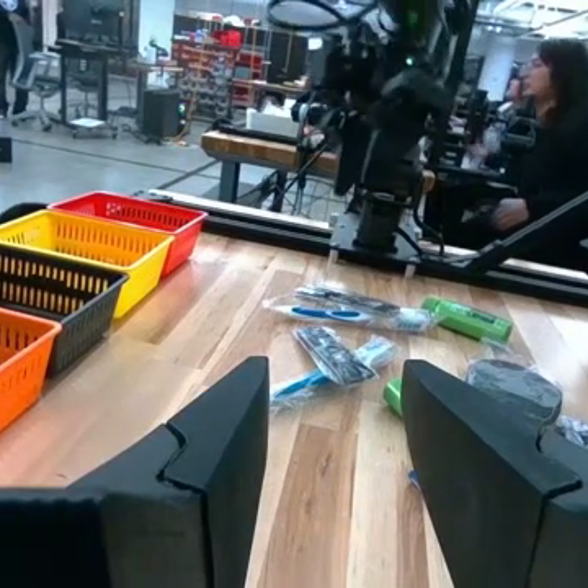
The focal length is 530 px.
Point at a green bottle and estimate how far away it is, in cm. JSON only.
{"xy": [459, 317], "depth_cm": 57.1}
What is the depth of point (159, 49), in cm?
395.0
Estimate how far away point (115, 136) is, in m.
4.644
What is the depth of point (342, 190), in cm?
58.5
